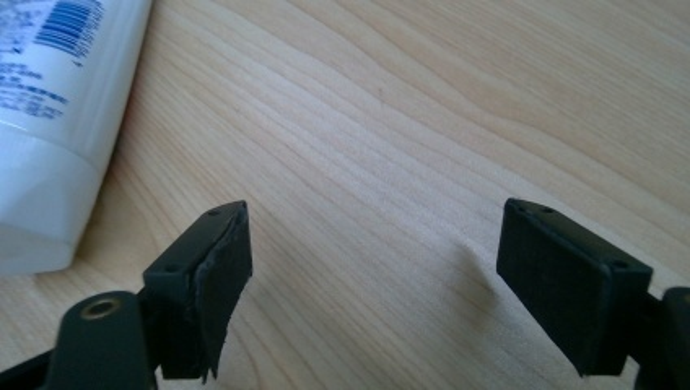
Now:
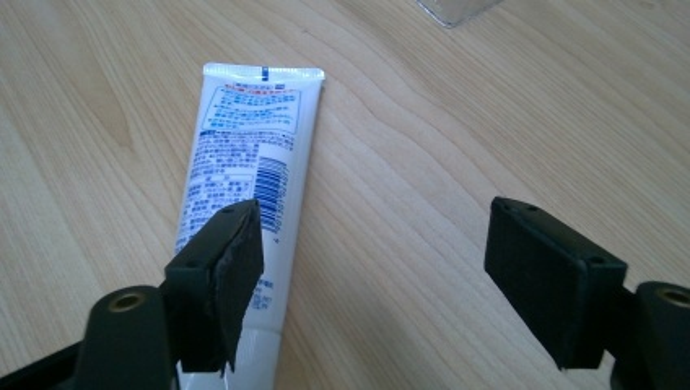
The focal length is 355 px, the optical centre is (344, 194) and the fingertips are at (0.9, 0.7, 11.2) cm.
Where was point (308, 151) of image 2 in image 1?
[141, 23]
